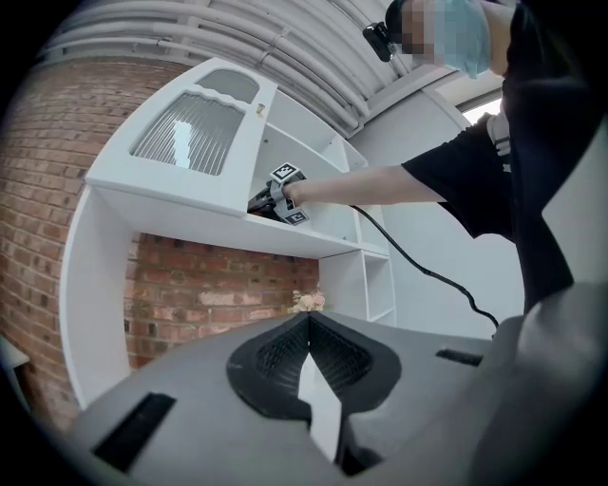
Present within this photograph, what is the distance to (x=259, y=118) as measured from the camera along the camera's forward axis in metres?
0.32

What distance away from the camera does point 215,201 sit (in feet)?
0.69

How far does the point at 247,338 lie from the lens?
0.220 feet

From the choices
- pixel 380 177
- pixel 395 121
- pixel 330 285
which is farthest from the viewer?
pixel 395 121

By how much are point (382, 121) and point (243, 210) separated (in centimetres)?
177.3

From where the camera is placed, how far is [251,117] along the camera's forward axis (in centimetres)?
29.8

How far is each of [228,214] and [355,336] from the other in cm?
25.4

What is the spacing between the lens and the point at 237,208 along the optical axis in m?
0.23

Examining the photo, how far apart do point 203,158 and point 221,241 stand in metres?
0.24

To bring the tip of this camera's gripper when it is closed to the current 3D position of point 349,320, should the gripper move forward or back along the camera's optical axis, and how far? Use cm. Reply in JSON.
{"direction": "back", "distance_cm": 1.9}

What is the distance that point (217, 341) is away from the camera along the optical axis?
6.2 centimetres

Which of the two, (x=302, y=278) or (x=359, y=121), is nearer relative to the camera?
(x=302, y=278)

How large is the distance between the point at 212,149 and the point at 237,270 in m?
0.41

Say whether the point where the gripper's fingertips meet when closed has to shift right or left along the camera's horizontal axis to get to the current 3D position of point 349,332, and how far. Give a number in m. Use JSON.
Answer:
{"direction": "right", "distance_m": 0.018}

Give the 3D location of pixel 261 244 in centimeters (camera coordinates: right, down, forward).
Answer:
(-13.1, 0.9, 42.4)

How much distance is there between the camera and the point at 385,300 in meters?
0.64

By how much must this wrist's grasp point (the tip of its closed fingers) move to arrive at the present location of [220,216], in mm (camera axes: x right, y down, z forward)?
(-162, -99, 129)

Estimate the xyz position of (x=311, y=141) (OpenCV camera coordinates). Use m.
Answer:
(0.035, -0.576, 0.730)

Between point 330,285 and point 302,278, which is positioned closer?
point 330,285

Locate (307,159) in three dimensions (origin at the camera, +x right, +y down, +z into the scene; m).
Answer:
(0.008, -0.312, 0.504)

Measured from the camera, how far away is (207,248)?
45.9 cm

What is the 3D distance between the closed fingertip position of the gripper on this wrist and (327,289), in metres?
0.52

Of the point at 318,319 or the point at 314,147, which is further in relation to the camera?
the point at 314,147

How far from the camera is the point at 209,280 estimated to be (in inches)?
17.20

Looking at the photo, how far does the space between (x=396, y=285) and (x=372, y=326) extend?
104.0cm

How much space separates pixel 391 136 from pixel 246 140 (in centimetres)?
145.7

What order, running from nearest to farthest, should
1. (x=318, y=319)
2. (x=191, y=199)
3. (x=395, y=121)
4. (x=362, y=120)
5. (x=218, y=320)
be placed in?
(x=318, y=319)
(x=191, y=199)
(x=218, y=320)
(x=395, y=121)
(x=362, y=120)
